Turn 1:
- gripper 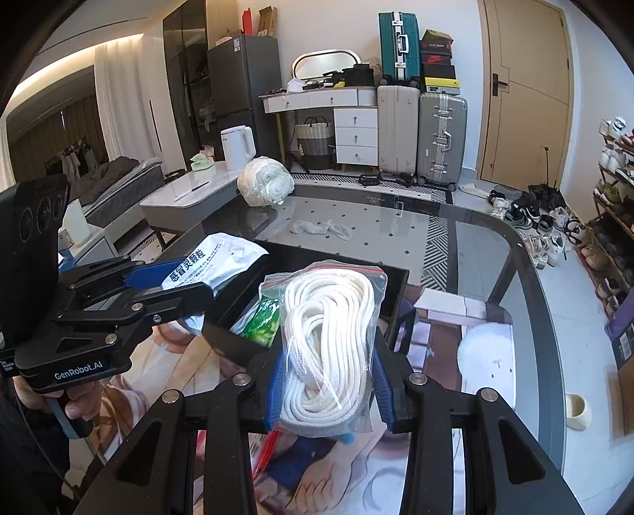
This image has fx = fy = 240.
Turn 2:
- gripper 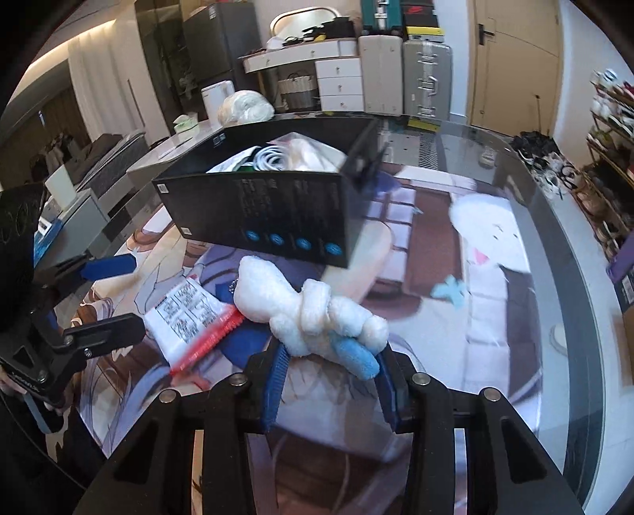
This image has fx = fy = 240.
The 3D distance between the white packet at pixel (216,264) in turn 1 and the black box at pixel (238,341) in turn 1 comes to 6.4 cm.
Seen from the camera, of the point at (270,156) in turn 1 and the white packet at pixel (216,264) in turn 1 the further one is the point at (270,156) in turn 1.
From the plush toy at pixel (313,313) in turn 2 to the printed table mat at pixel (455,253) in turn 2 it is 13.0 cm.
